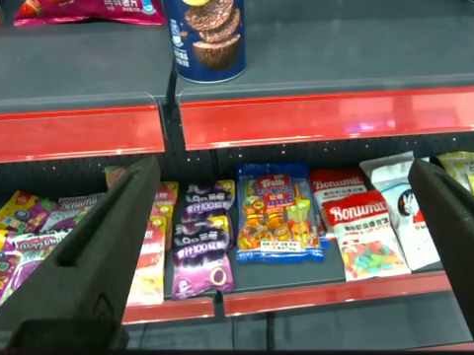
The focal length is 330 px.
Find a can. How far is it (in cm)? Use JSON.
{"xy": [204, 20], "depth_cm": 24.5}
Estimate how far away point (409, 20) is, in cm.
38.1
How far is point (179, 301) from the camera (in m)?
0.579
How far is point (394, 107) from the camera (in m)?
0.282
